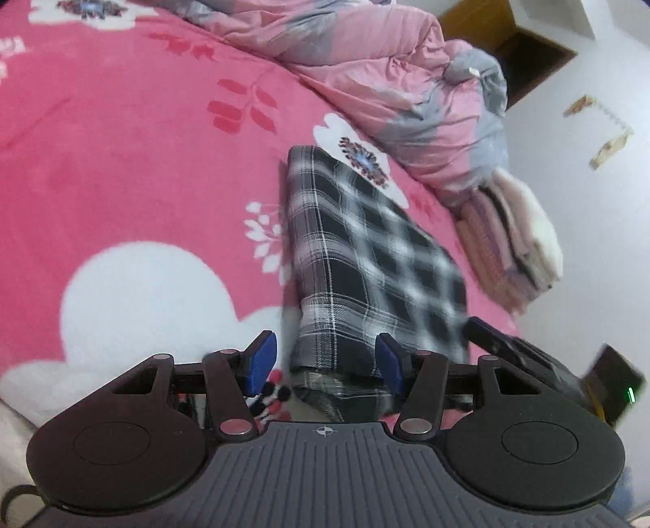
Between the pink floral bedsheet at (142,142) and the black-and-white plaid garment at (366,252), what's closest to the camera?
the pink floral bedsheet
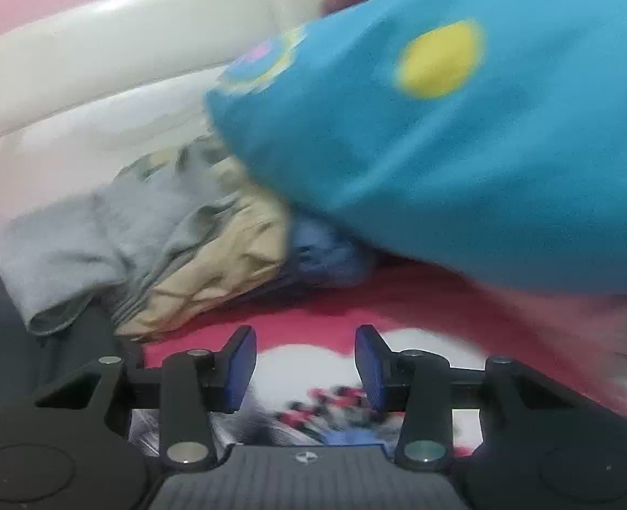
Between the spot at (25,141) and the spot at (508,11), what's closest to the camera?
the spot at (508,11)
